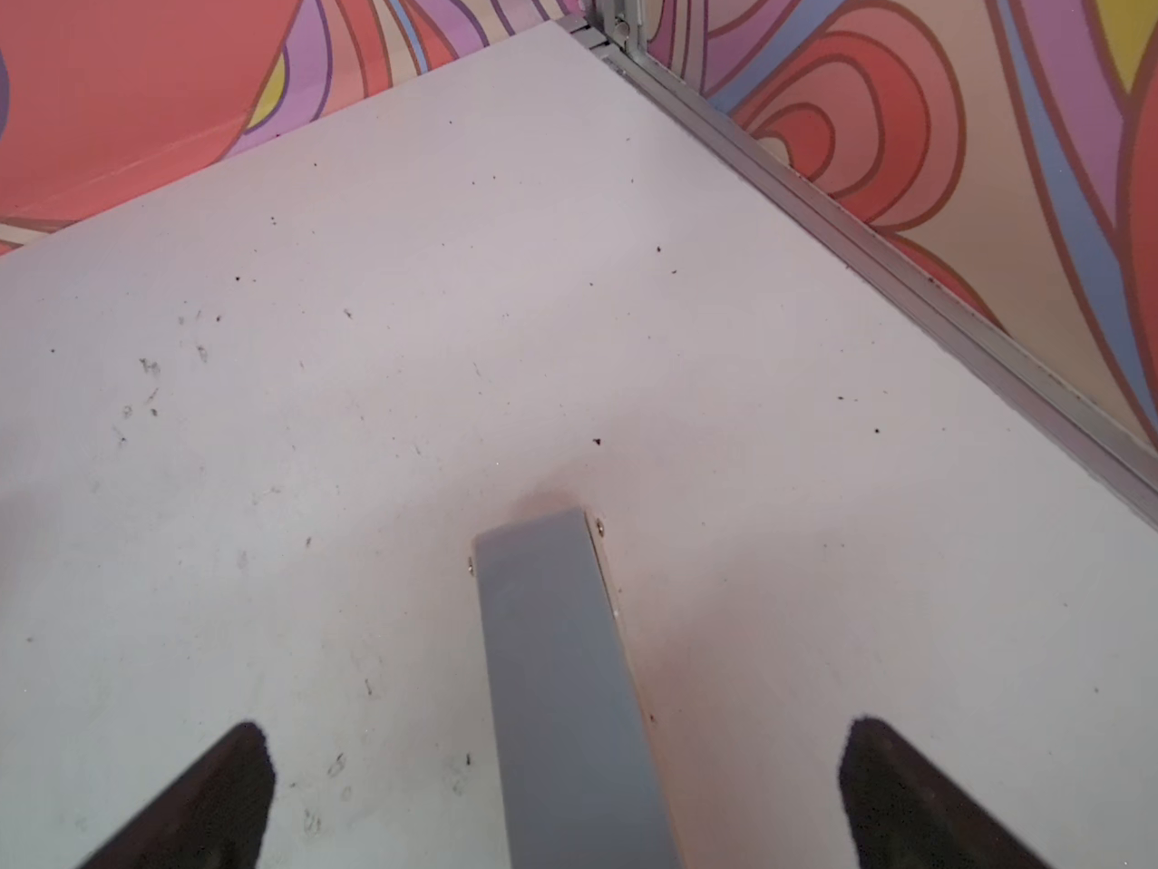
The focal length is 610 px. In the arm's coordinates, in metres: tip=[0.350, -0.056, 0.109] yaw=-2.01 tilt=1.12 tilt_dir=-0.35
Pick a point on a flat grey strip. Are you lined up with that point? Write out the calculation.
Flat grey strip: at (565, 666)
Going straight down, the gripper lands at: (575, 786)
Gap right in the picture ≈ -0.002 m
Gap up in the picture ≈ 0.022 m
Picture right, in the arm's axes = (cos(yaw), sin(yaw)) = (cos(-2.01), sin(-2.01)) = (-0.425, -0.905)
Picture up, in the arm's axes = (-sin(yaw), cos(yaw)) = (0.905, -0.425)
Move = gap right × picture right + gap up × picture up = -0.002 × (-0.425, -0.905) + 0.022 × (0.905, -0.425) = (0.021, -0.008) m
Goal = tip + move = (0.350, -0.056) + (0.021, -0.008) = (0.371, -0.064) m
Length of the move = √(0.021² + (-0.008)²) = 0.022 m
Lined up (within 0.02 m)? 0.022 ≥ 0.02, so no
